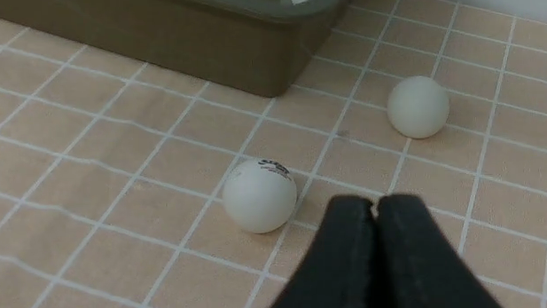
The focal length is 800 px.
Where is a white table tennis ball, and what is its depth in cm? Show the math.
Pixel: (258, 194)
Opposite edges: (222, 196), (296, 196)
Size in the image = 296 - 222 = 74 px
Actual size: about 3.9 cm
Distance = focal length * actual size / size in the image = 800 * 3.9 / 74 = 42.2 cm
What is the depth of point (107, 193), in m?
0.46
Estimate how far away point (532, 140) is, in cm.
53.7
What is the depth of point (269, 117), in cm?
52.9
